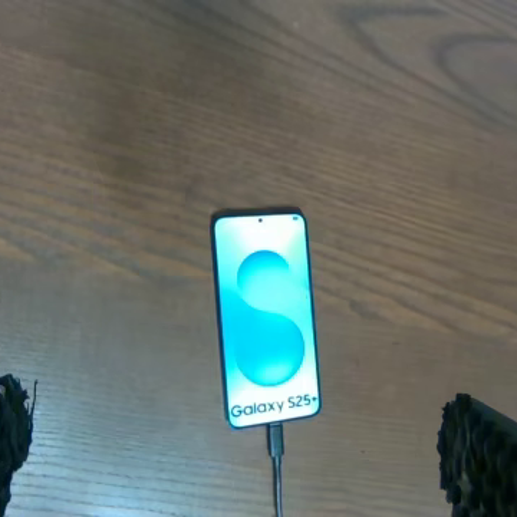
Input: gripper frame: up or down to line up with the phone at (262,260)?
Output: down
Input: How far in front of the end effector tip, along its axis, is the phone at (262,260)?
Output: 24.8 cm
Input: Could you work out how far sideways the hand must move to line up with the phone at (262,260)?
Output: 2.1 cm to the right
